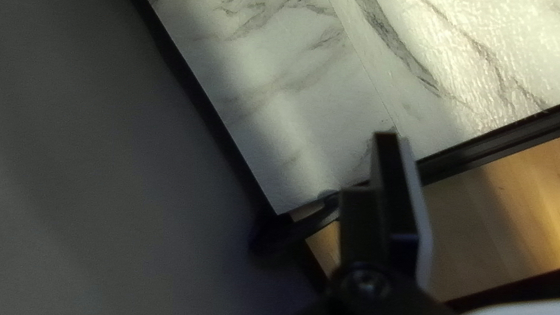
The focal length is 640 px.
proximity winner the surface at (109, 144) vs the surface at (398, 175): the surface at (398, 175)
